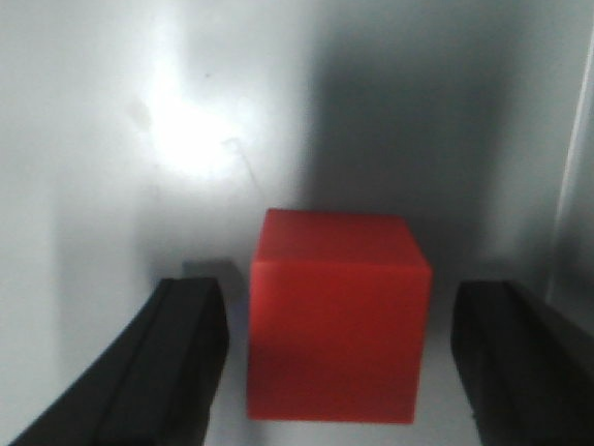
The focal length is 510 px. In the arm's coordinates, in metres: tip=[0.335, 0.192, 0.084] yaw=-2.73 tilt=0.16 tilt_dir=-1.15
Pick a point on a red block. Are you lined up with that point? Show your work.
Red block: pixel (341, 280)
Where the gripper would land: (331, 308)
Gap right in the picture ~ 0.001 m
Gap up in the picture ~ 0.017 m
Picture right, in the arm's axes = (cos(yaw), sin(yaw)) = (cos(-2.73), sin(-2.73)) = (-0.916, -0.400)
Picture up, in the arm's axes = (-sin(yaw), cos(yaw)) = (0.400, -0.916)
Move = gap right * picture right + gap up * picture up = 0.001 * (-0.916, -0.400) + 0.017 * (0.400, -0.916) = (0.006, -0.016) m
Goal = tip + move = (0.335, 0.192) + (0.006, -0.016) = (0.341, 0.176) m
Distance to move = sqrt(0.006**2 + (-0.016)**2) = 0.017 m
Lined up (within 0.02 m)? 0.017 < 0.02, so yes
